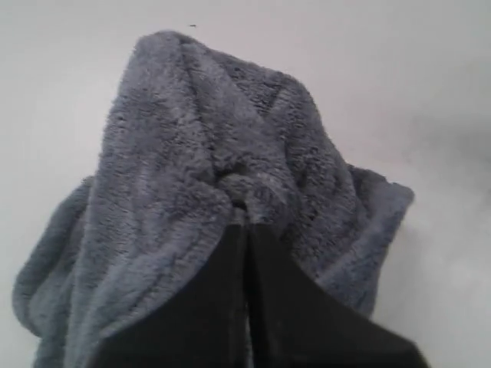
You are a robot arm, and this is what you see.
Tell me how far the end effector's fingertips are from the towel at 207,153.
roughly 0.077 m
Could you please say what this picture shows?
A crumpled, fuzzy grey cloth lies on a pale surface, with a black gripper reaching in from the bottom of the picture.
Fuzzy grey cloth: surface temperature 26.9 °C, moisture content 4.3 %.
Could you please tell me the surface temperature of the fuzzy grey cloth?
The surface temperature of the fuzzy grey cloth is 26.9 °C.
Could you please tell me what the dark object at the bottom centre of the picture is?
It appears to be the black gripper of the robot or hand-held device.
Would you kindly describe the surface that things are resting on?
It is a plain, pale surface.
